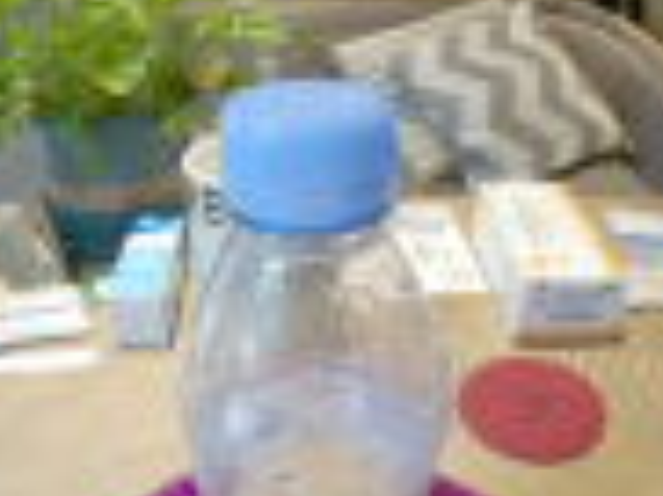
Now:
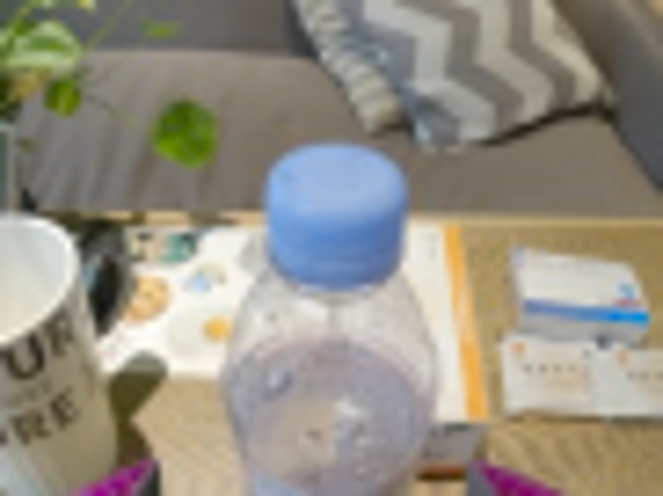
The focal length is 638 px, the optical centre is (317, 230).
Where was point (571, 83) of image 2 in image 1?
[597, 133]
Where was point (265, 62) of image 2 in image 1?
hidden
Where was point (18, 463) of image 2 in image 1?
hidden
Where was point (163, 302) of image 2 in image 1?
hidden
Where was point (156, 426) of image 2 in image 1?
hidden
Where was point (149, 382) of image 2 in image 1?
hidden
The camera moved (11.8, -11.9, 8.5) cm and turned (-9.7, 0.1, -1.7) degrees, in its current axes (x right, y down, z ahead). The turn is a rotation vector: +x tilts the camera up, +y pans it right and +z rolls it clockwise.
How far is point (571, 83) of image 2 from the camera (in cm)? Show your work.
Match in image 1: (597, 133)
Lens distortion: too large to triangulate
Depth by eye ≈ 108.4 cm
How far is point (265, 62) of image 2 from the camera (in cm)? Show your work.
Match in image 1: hidden, so can't triangulate
Depth by eye ≈ 128.7 cm
